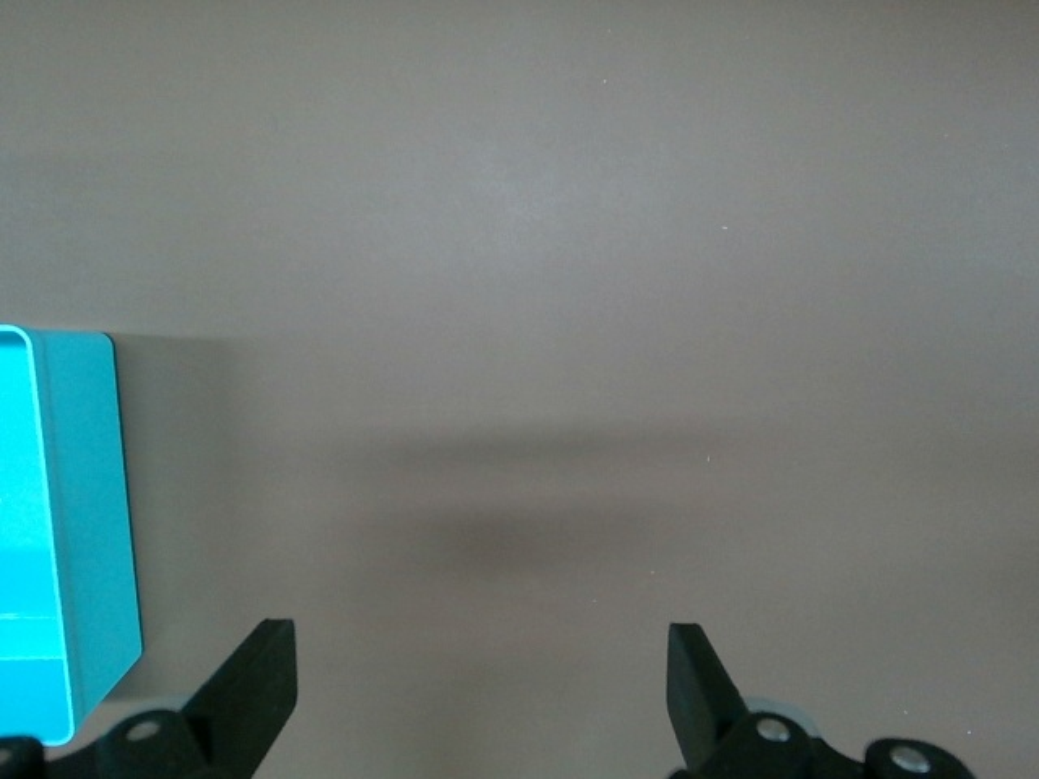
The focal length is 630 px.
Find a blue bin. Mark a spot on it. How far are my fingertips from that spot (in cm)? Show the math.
Where the fingertips would meet: pixel (485, 634), depth ~ 16.4 cm
Blue bin: pixel (70, 620), depth ~ 48.0 cm
Forward = object depth - fingertip depth = 48.0 - 16.4 = 31.6 cm
Right of the fingertips ~ -33.9 cm
Down from the fingertips ~ 11.0 cm
Total distance = sqrt(forward**2 + right**2 + down**2) = sqrt(31.6**2 + (-33.9)**2 + 11.0**2) = 47.6 cm
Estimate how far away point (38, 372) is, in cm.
44.6
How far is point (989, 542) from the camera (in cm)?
56.2
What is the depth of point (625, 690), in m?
0.59
